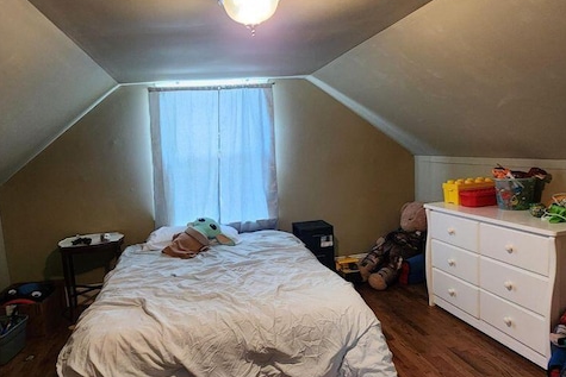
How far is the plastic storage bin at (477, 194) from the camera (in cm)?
319.1
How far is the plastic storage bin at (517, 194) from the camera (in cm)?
294.7
